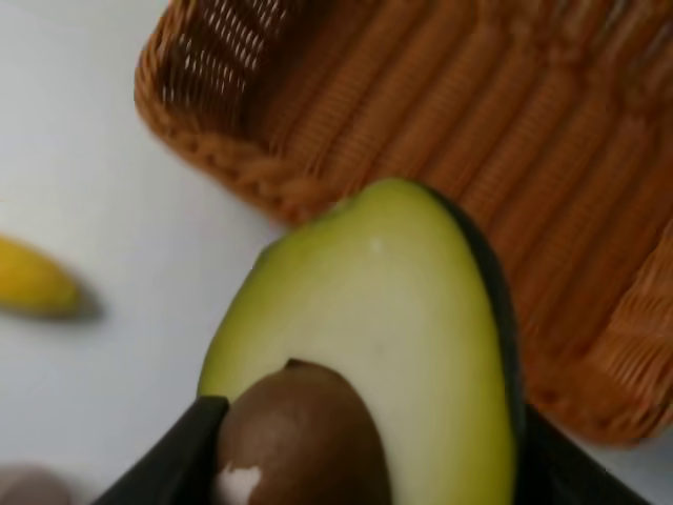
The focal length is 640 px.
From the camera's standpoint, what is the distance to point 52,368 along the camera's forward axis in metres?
0.344

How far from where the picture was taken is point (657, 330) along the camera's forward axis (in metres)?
0.311

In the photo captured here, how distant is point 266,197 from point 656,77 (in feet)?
0.694

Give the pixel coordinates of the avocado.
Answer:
[400,305]

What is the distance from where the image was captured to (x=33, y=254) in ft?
1.086

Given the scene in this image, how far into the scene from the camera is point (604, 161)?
13.68 inches

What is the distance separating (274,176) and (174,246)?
8.6 cm

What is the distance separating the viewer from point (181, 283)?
0.350 metres

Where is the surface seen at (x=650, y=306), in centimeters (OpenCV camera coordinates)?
(15.6, 2.6, 32.5)

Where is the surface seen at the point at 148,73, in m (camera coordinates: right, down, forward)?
(-0.092, -0.087, 0.311)

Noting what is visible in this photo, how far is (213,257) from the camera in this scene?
35.2 cm

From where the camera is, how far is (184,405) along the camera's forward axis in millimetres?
339

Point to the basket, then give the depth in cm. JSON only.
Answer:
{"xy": [557, 146], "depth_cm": 34.9}

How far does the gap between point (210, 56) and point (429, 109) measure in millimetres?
121

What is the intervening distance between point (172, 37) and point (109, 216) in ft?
0.344

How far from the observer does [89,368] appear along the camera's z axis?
34.3cm
